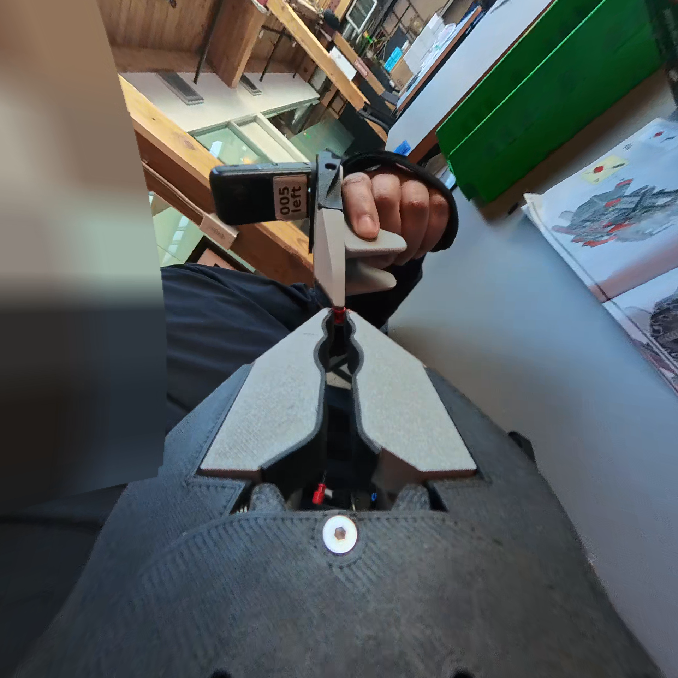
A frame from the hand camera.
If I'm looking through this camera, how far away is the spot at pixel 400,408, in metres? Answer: That's 0.080 metres.
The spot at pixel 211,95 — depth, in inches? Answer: It's about 160.9 inches away.
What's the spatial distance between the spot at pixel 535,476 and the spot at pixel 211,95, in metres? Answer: Somewhere around 5.671 metres.
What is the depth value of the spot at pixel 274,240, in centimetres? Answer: Somewhere near 103.7 centimetres.
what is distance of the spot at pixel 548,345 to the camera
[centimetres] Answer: 23.9 centimetres.
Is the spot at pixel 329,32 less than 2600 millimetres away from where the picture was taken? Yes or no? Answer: no
